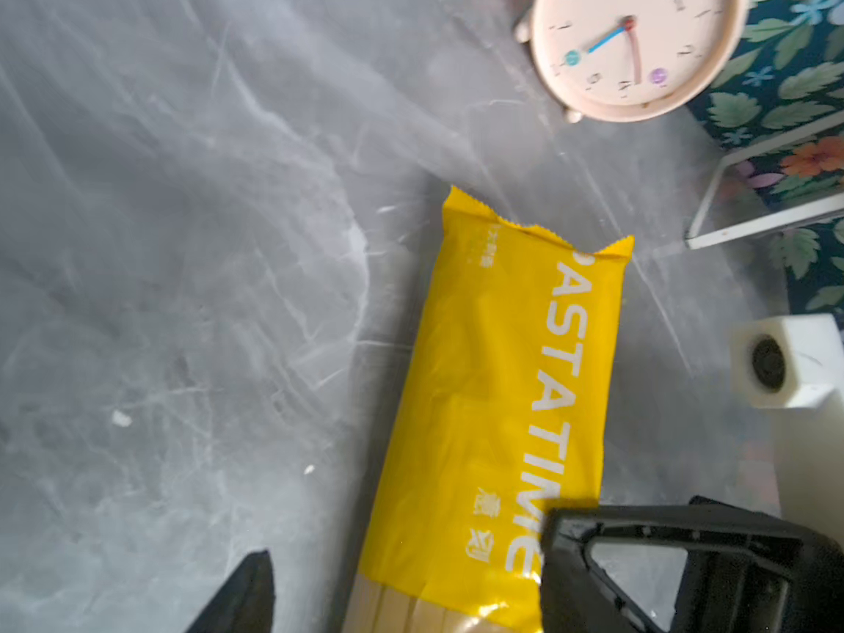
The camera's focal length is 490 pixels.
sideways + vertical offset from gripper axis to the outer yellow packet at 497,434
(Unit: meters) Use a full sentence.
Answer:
Move the gripper 0.033 m to the right and 0.037 m down.
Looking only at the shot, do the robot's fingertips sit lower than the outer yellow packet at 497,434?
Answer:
Yes.
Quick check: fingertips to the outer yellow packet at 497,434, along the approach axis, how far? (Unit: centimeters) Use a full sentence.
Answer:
The gripper's remaining advance to be level with the outer yellow packet at 497,434 is 8.1 cm.
